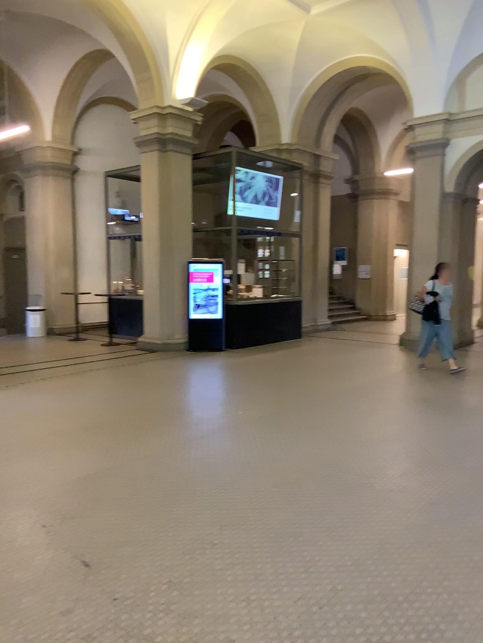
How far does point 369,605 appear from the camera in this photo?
8.44ft

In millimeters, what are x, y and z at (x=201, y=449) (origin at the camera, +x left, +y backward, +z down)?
(344, -4688, 1186)

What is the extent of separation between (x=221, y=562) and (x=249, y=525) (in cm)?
46

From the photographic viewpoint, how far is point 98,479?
159 inches

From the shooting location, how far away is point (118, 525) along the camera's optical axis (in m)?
3.35

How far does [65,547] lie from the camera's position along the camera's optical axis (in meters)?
3.07

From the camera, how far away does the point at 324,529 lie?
10.8ft

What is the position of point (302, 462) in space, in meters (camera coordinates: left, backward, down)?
(-0.51, -4.43, 1.22)

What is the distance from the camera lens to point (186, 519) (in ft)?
11.2

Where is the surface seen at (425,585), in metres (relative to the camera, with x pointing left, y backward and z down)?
(-0.94, -2.72, 1.38)

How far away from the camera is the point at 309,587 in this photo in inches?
107

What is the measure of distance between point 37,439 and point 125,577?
246 cm

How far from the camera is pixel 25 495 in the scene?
12.3ft

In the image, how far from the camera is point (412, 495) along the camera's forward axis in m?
3.80
